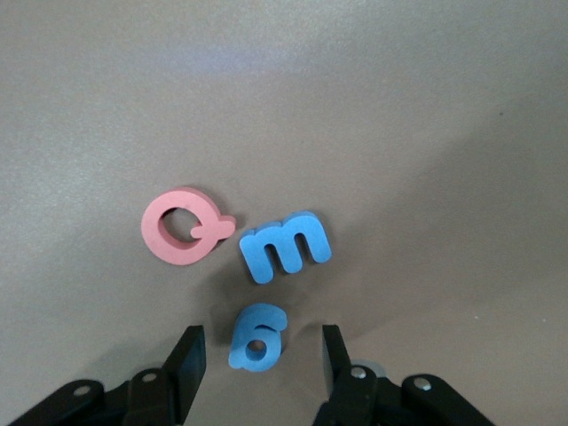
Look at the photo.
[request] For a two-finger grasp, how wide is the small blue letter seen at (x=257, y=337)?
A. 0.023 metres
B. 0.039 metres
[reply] A. 0.023 metres
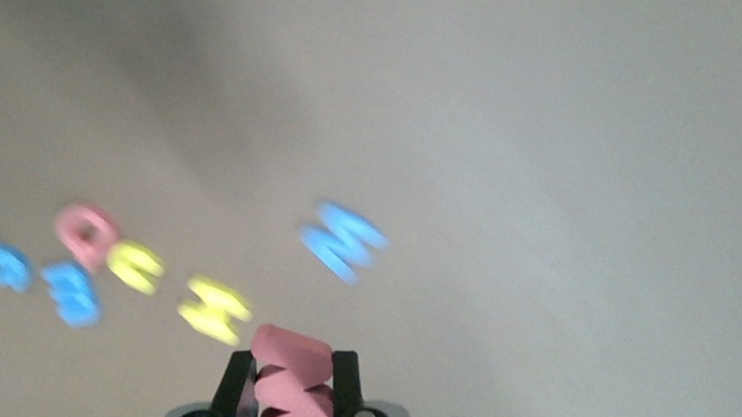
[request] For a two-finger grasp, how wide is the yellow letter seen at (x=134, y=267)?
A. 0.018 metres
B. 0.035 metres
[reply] B. 0.035 metres
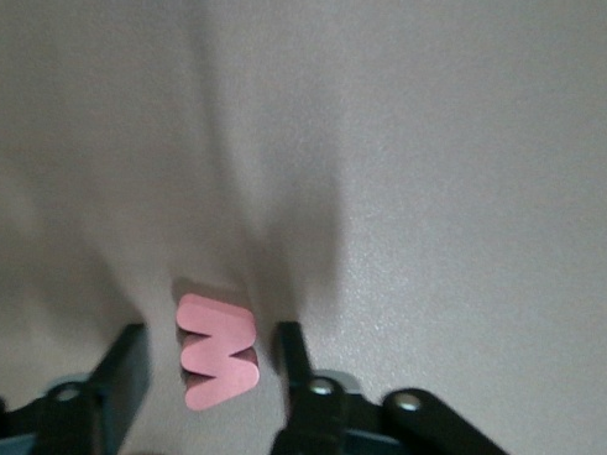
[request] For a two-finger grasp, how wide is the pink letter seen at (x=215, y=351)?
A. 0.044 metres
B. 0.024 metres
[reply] B. 0.024 metres
